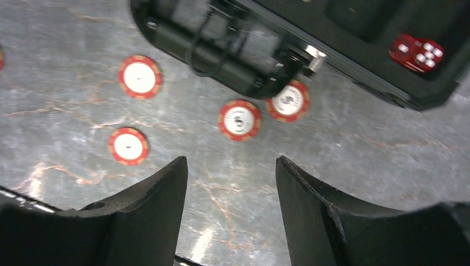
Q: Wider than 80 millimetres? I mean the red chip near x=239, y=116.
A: no
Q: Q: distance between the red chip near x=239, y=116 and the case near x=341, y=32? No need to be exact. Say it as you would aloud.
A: one hundred seven millimetres
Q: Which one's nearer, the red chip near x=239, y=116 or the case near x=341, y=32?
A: the case
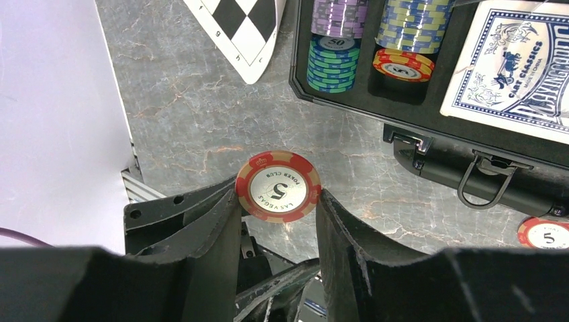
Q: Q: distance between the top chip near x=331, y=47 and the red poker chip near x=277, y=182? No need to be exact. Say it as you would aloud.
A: one hundred twenty-six millimetres
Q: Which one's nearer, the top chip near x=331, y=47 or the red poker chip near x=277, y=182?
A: the red poker chip
